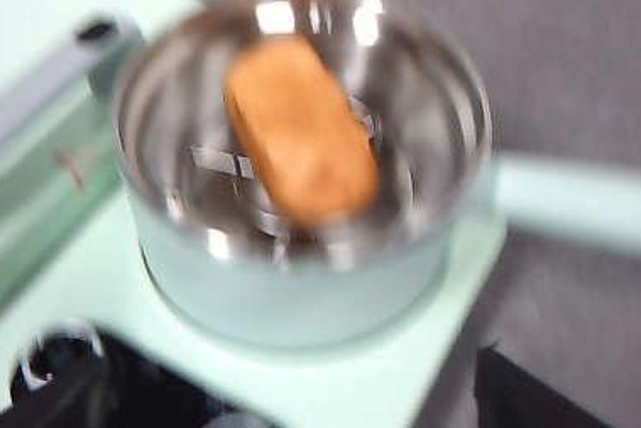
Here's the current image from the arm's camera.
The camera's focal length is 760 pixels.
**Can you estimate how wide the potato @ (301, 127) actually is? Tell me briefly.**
Measured across, the potato @ (301, 127) comes to 4.9 centimeters.

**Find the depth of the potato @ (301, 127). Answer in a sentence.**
In camera coordinates, the potato @ (301, 127) has a depth of 32.0 centimeters.

